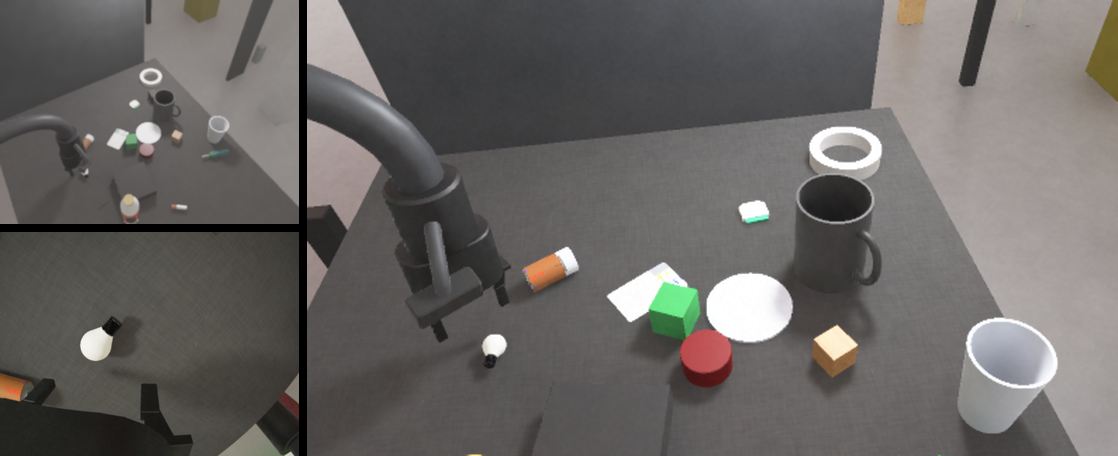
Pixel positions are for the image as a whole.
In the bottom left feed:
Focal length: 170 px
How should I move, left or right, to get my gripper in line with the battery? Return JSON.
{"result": "left"}
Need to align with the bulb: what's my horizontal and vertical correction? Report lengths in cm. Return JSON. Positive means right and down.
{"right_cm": 0.1, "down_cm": -2.6}
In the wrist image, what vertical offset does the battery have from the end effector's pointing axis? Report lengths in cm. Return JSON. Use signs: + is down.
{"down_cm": 1.7}
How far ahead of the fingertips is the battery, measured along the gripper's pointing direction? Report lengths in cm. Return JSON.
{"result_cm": 0.7}
